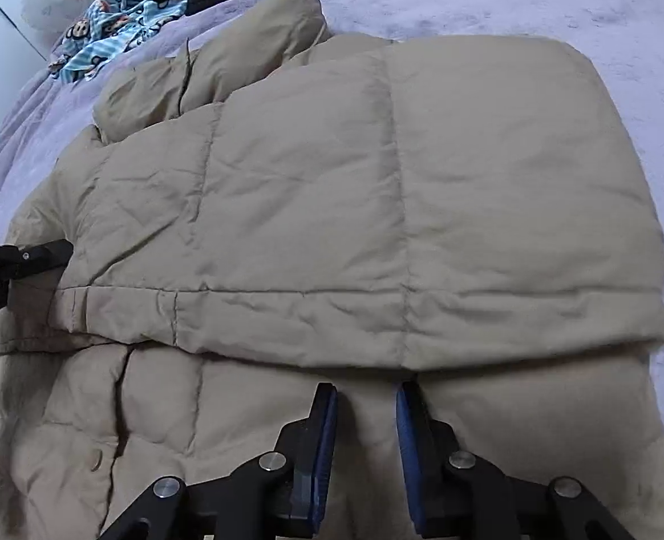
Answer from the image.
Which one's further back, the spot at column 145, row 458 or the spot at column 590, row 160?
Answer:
the spot at column 145, row 458
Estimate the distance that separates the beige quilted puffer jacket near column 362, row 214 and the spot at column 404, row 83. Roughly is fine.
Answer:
approx. 8 centimetres
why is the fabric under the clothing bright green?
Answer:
it's not green, it's pale purple
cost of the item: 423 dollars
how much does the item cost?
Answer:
the item costs 423 dollars.
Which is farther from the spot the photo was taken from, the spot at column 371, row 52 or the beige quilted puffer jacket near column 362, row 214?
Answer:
the spot at column 371, row 52
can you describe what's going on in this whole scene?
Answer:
a beige quilted puffer jacket is laid out on a pale purple fabric surface, with its lower part folded up over itself. a black gripper with two fingers reaches in from the bottom, and another dark gripper-like part touches the left side. some blue patterned fabric is bunched up in the top left corner.
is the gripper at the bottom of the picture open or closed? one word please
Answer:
open
